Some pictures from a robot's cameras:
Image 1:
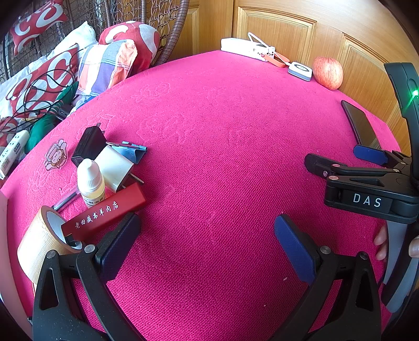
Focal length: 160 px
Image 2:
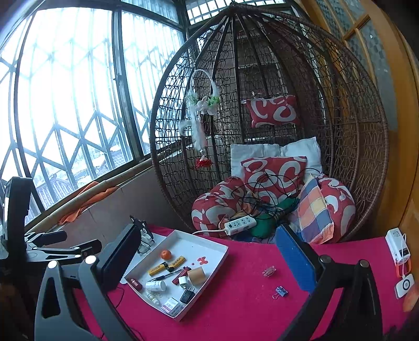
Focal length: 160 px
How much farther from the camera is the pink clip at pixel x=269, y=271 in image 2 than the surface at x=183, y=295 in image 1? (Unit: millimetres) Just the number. 314
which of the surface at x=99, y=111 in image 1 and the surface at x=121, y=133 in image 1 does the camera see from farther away surface at x=99, y=111 in image 1
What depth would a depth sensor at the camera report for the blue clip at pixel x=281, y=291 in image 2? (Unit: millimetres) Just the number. 332
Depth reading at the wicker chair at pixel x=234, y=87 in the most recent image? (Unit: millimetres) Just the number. 886
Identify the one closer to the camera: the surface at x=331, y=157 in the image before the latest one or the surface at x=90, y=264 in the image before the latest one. surface at x=90, y=264 in the image before the latest one
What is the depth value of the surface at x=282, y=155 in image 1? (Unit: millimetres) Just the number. 153
